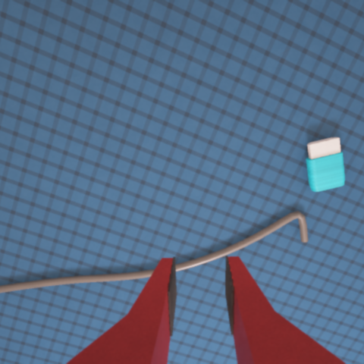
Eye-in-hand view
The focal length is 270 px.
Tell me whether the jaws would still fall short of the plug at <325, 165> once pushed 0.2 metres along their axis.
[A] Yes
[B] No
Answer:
B
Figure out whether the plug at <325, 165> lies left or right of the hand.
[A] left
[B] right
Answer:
B
